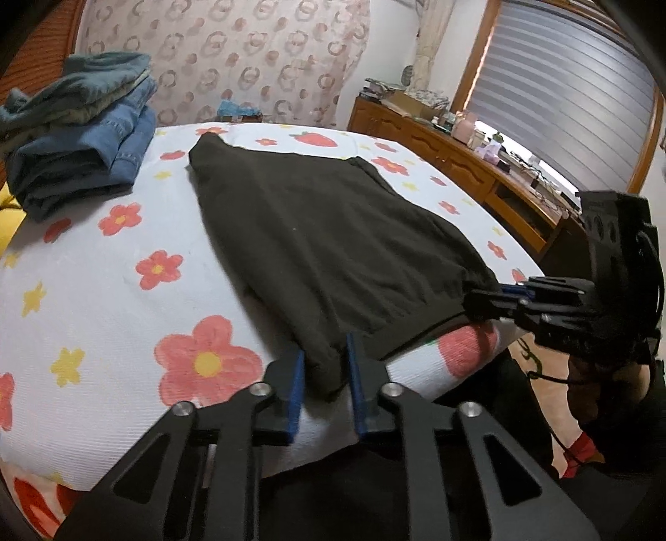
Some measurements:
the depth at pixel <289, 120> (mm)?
1776mm.
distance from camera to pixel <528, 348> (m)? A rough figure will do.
0.53m.
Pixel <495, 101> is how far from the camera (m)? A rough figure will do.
1.23m.
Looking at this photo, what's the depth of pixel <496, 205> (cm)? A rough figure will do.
111cm.
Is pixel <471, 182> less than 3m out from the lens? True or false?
True.
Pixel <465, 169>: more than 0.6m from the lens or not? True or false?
True.
